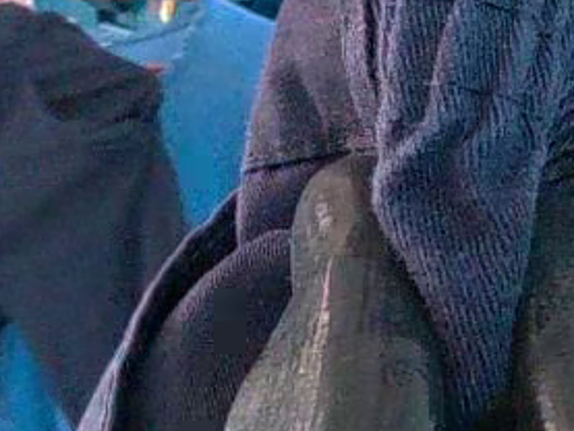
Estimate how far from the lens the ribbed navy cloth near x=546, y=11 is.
0.073 m
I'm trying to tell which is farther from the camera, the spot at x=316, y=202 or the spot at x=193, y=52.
the spot at x=193, y=52
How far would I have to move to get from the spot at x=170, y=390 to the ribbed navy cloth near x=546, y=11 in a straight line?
0.064 m
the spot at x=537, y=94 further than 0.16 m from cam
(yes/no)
no
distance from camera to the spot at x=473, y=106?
0.067 m
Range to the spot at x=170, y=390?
0.106 m
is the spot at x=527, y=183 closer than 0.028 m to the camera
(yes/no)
no
